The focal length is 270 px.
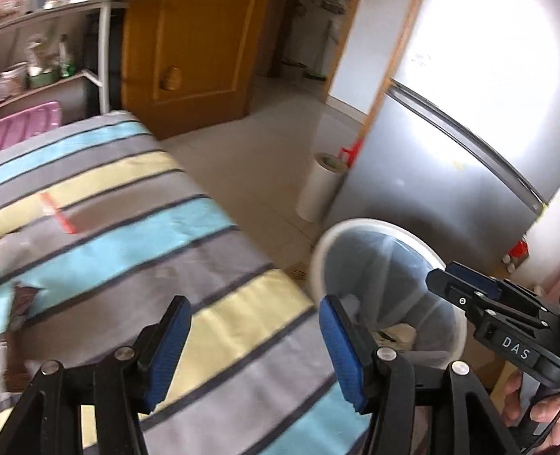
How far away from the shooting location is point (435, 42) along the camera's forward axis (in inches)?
16.05

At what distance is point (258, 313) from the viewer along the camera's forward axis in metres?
0.19

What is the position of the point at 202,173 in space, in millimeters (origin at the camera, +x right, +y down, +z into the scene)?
(-327, -232, 1099)

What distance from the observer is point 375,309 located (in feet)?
1.46

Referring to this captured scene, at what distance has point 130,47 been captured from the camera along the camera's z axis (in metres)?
0.75

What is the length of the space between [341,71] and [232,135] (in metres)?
1.41

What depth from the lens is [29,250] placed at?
0.511ft

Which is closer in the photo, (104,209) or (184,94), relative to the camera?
(104,209)

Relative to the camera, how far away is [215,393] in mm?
141

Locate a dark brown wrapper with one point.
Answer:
(22,306)

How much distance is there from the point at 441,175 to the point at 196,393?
0.62 m

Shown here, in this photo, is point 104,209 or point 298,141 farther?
point 298,141

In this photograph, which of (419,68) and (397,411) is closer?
(397,411)

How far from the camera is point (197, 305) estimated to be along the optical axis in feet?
0.59

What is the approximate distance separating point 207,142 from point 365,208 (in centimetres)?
90.2

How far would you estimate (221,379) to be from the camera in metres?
0.15

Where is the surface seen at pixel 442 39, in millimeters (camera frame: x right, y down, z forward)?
(363, -399, 393)

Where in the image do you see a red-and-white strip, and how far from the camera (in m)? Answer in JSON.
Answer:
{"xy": [59, 215], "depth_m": 0.190}

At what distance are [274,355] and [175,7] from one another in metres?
1.22

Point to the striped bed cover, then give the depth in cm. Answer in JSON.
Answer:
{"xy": [179, 280], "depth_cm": 19.0}
